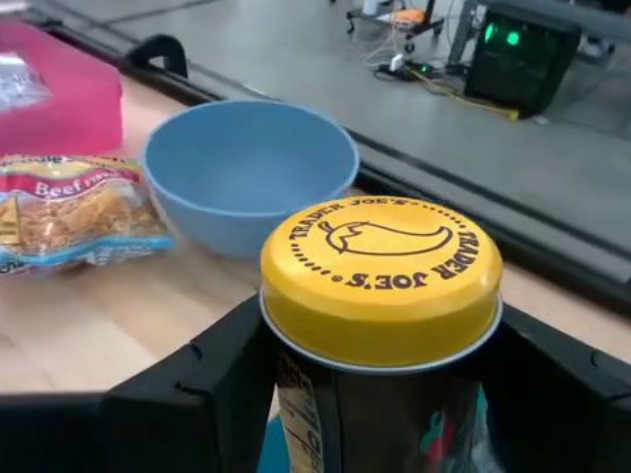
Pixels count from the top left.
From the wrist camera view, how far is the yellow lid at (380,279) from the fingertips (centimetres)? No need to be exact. My estimate: 4cm.
